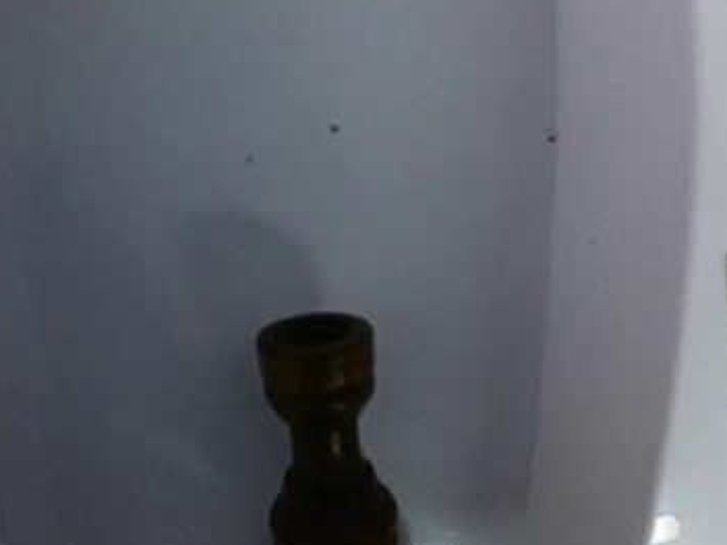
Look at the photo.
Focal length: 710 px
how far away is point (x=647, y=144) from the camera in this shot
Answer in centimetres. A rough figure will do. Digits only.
7

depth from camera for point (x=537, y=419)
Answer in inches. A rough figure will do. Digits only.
4

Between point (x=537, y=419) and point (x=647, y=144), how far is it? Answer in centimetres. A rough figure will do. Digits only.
4

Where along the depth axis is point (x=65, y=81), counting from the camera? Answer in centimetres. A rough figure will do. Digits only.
8

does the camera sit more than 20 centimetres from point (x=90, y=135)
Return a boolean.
false

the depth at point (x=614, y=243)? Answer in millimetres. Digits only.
78

